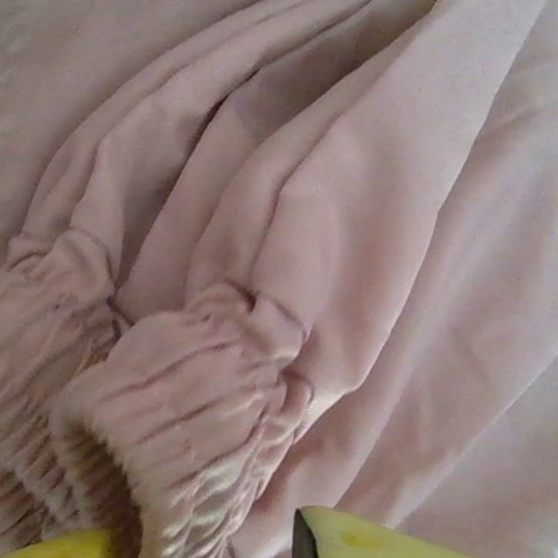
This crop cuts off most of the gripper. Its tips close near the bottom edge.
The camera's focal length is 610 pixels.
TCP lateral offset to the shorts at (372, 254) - Right: 3.3 centimeters
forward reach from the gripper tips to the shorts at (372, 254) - 4.3 centimeters
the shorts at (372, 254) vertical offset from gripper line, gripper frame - Up: 3.1 centimeters
